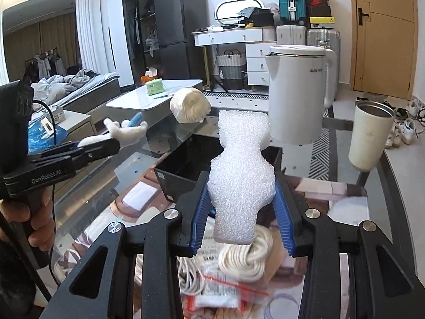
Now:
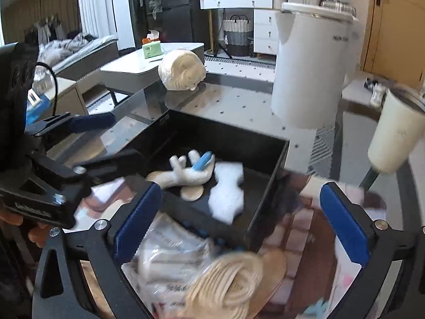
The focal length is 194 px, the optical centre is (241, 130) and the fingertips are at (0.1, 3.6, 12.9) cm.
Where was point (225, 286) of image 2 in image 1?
[246, 247]
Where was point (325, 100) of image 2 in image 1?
[311, 121]
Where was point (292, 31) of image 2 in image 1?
[279, 69]
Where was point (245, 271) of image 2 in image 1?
[259, 237]
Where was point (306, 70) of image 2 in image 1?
[292, 98]
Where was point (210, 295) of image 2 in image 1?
[236, 254]
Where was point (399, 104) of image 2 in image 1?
[363, 111]
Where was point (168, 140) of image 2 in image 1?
[190, 159]
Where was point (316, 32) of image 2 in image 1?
[297, 68]
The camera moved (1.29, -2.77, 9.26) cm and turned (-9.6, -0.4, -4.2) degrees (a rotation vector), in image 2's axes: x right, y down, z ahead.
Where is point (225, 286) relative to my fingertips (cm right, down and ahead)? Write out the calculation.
Match in image 1: (246, 247)
Lens distortion: too large to triangulate
Estimated depth ~ 12.5 cm
Right of the camera ~ -1.4 cm
Down from the camera ~ 13.3 cm
From the fingertips = (right, down, depth) - fingertips = (-1.4, 13.3, 12.5) - (0.1, 3.6, 12.9) = (-1.5, 9.7, -0.4) cm
Is that point where the fingertips would close? no
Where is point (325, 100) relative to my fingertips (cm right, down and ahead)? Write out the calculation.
Match in image 1: (311, 121)
Lens distortion: too large to triangulate
Estimated depth ~ 32.4 cm
Right of the camera ~ 15.2 cm
Down from the camera ~ -5.3 cm
From the fingertips = (right, down, depth) - fingertips = (15.2, -5.3, 32.4) - (0.1, 3.6, 12.9) = (15.1, -8.9, 19.5) cm
Is that point where the fingertips would close? no
